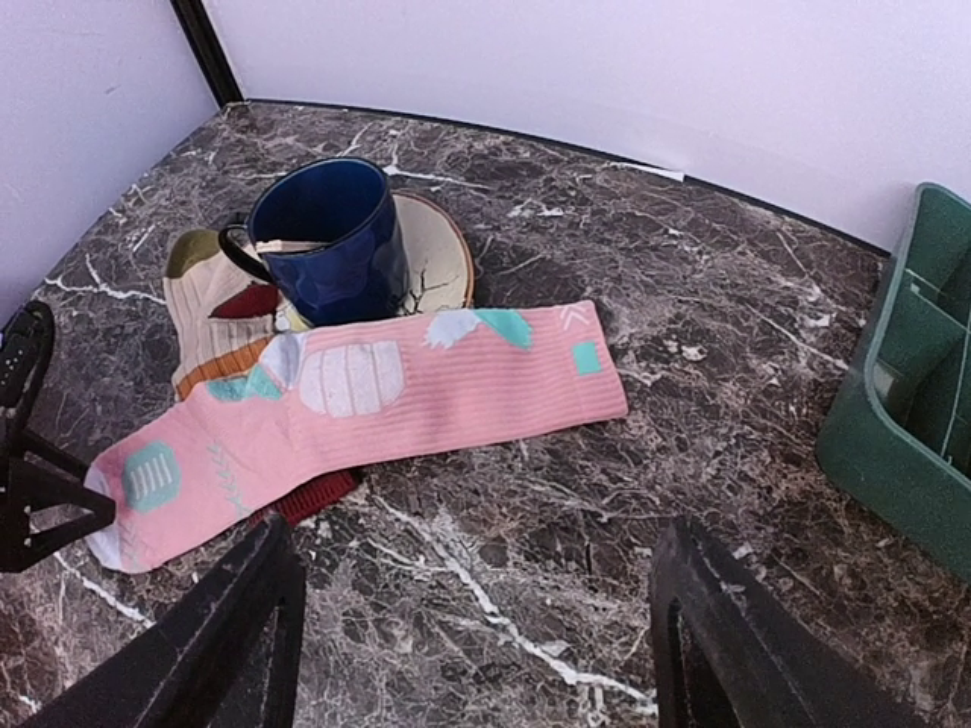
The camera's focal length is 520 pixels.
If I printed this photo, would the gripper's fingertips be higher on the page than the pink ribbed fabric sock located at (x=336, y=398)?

no

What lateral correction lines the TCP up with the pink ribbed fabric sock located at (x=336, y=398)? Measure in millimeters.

left by 76 mm

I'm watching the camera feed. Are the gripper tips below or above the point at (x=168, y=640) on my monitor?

above

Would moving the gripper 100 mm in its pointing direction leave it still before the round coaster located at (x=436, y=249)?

yes

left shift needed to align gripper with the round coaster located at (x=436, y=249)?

yes

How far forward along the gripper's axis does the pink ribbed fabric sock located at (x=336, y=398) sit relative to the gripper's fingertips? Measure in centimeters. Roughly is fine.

17 cm

